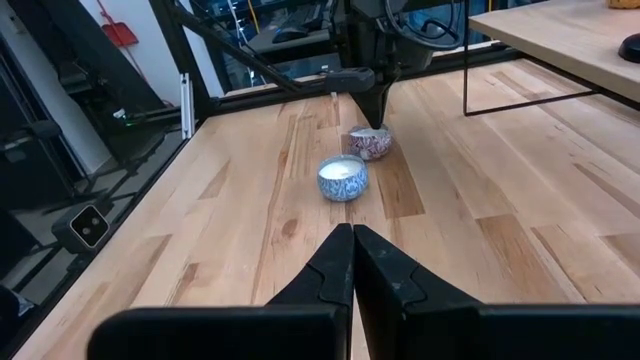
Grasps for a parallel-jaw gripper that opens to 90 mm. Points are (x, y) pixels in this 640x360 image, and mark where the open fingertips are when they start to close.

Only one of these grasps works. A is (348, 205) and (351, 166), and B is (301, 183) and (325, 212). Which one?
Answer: A

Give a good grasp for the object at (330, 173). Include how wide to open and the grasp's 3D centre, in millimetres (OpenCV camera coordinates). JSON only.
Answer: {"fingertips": [[312, 191], [376, 178]], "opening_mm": 83, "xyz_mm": [22, 5, 413]}

